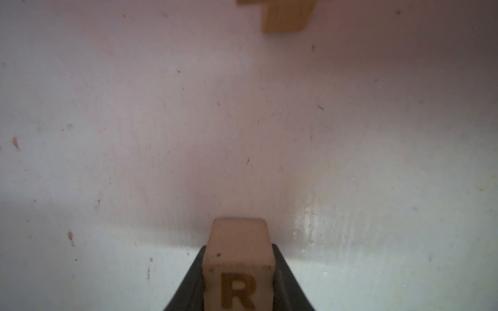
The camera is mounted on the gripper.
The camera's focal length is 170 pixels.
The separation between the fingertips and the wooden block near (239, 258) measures 2.5 cm.
